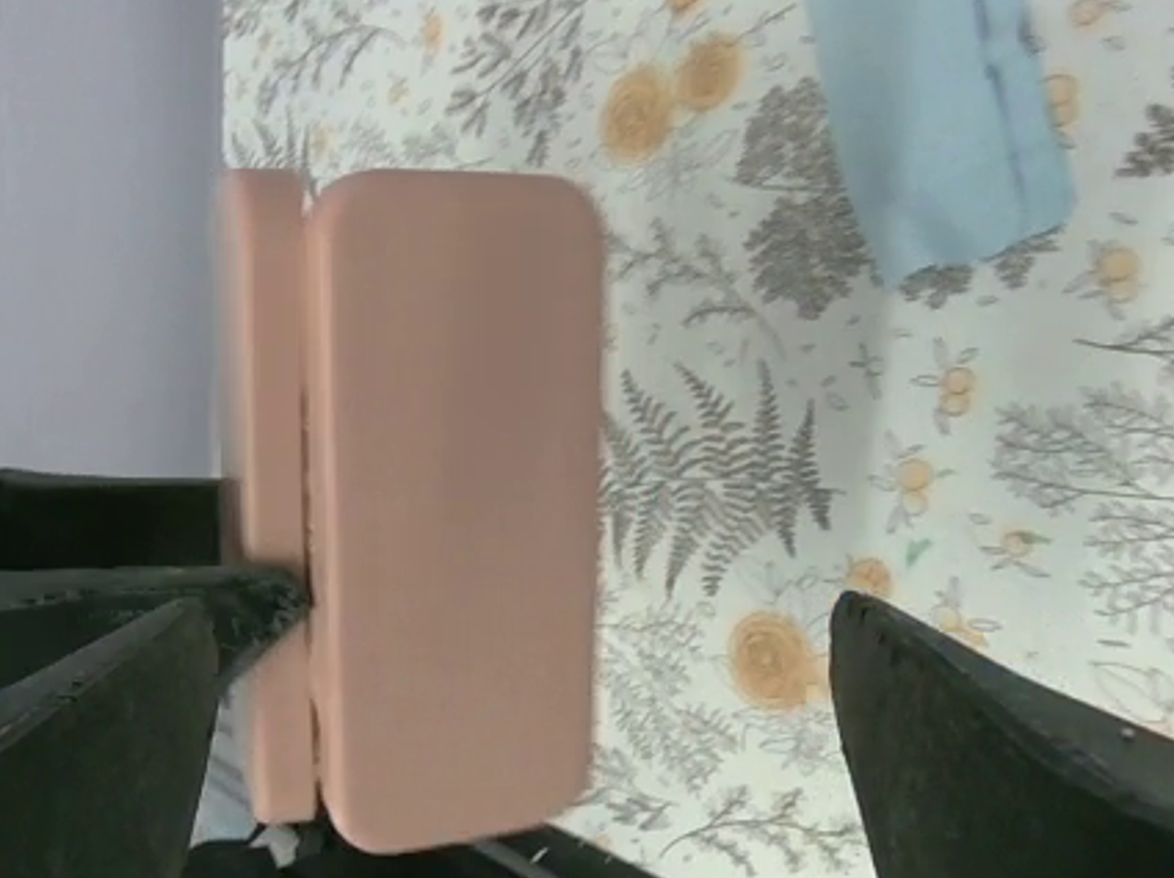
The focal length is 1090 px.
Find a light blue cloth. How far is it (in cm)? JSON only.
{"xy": [937, 64], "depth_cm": 36.8}
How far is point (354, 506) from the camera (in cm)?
24.1
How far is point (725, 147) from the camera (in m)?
0.435
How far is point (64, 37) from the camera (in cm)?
73.5
